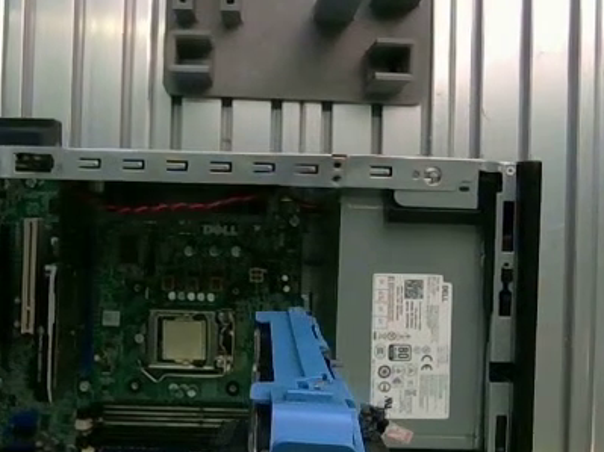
Q1. Can you tell me which is farther away, the spot at pixel (420, 439) or the spot at pixel (600, 92)?
Options: the spot at pixel (600, 92) | the spot at pixel (420, 439)
A1. the spot at pixel (600, 92)

Q2. Based on this photo, what's the distance between the spot at pixel (420, 439) and the spot at pixel (600, 92)?
Options: 16.7 centimetres | 8.5 centimetres | 32.8 centimetres | 4.3 centimetres
A2. 32.8 centimetres

Q3. Tell me the distance between the camera and the spot at pixel (427, 422).
Options: 9.3 centimetres | 17.4 centimetres | 5.0 centimetres | 32.6 centimetres
A3. 32.6 centimetres

